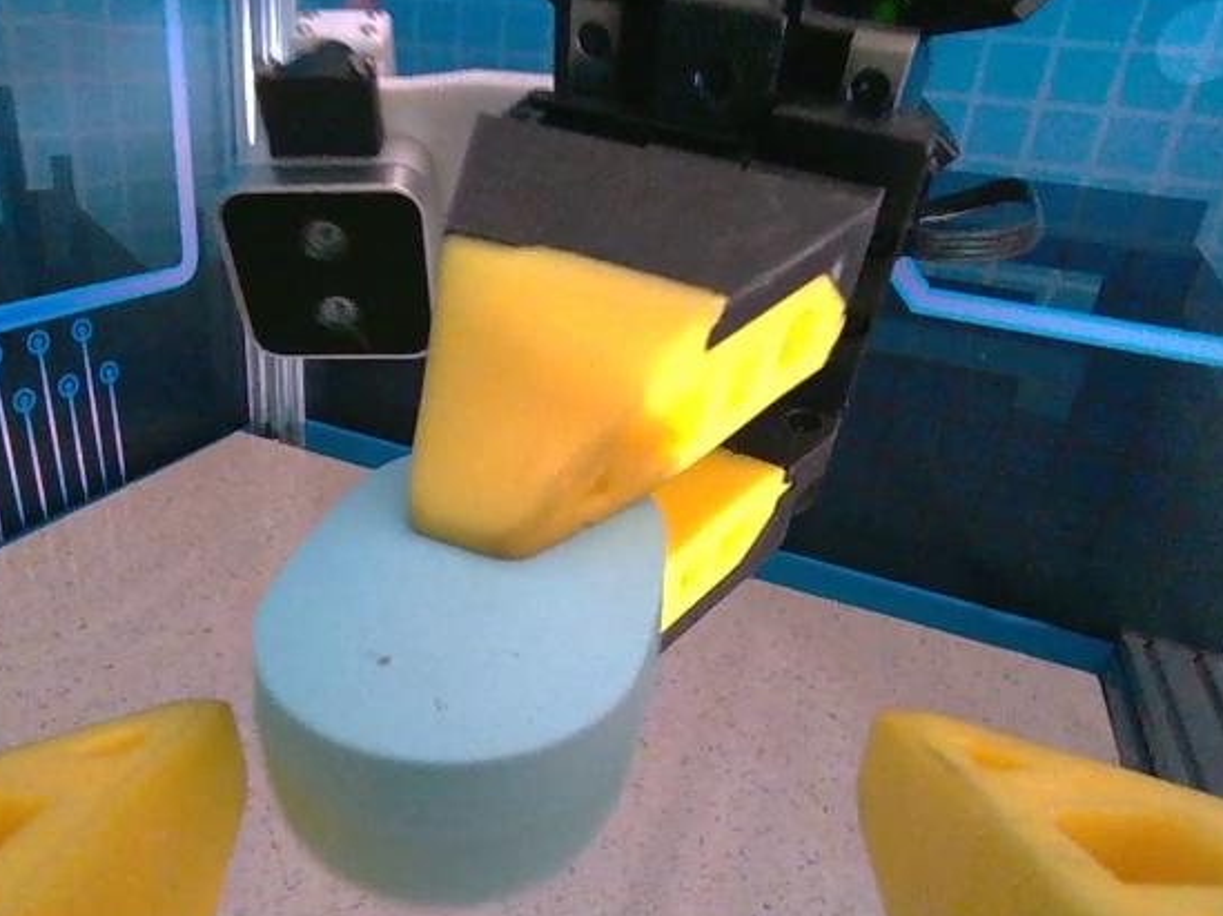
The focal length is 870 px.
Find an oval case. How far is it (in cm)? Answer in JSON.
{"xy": [460, 685], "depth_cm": 7.4}
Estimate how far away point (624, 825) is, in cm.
41.9
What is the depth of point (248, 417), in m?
0.84
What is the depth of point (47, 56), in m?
0.57
